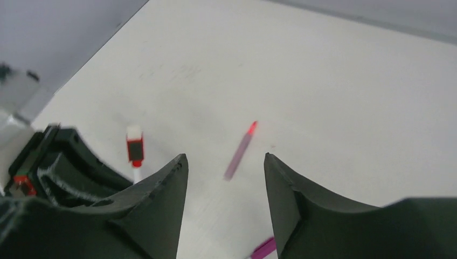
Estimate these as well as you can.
How far should I advance the hand so its fingertips are level with the pinkish pen seen at <235, 161> (cm)? Leave out the unit.
10.8

What's the left-right separation from the fingertips to the pinkish pen seen at <235, 161> (cm)? Leave out the unit. Use signs: + is right.
1.2

